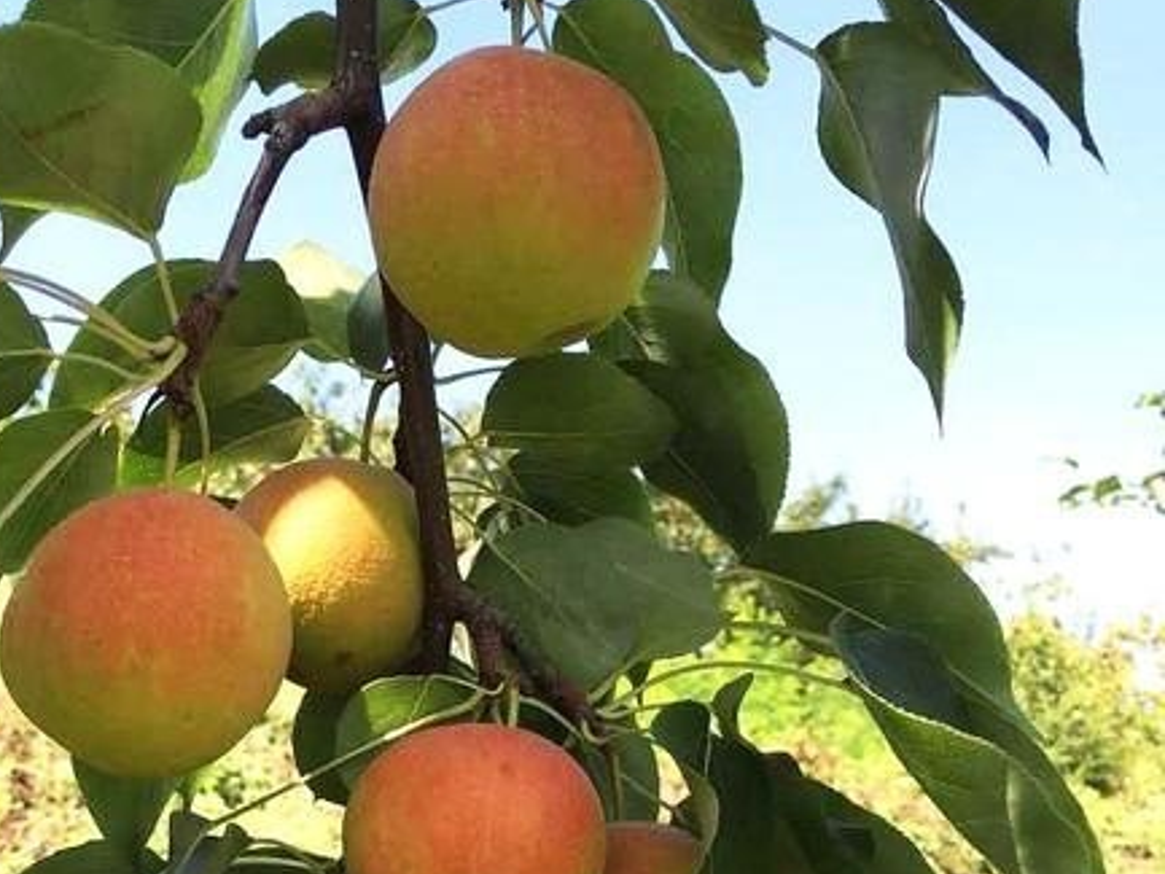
will need to grip the red-blushed pear at (517, 200), how wide is it
(in inches)
Answer: 2.8 inches
What is the direct line distance between the red-blushed pear at (517, 200) and the green leaf at (894, 170)? (in inches)
Answer: 3.4 inches
Longest visible extent of the green leaf at (894, 170)? (in inches)
Answer: 3.5 inches
